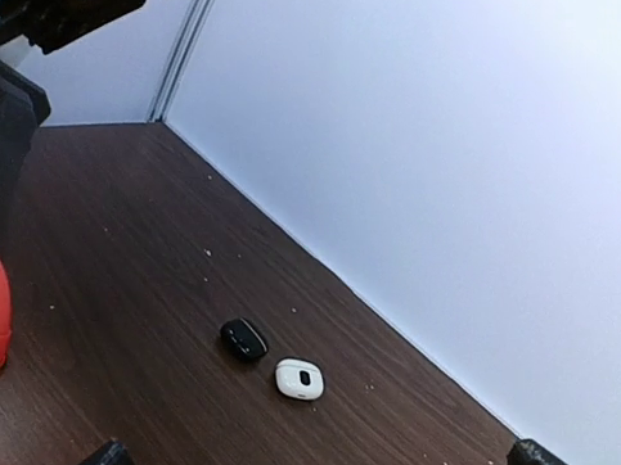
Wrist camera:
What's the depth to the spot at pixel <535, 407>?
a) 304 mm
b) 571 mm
b
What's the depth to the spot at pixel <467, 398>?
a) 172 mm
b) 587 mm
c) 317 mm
b
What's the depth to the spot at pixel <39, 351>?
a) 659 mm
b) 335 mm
b
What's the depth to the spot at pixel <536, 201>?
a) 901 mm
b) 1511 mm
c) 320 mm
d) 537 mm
d
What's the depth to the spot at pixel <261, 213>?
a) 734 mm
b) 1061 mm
a
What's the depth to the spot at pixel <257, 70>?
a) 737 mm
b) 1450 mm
a
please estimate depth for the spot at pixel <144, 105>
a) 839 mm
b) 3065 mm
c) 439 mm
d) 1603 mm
a
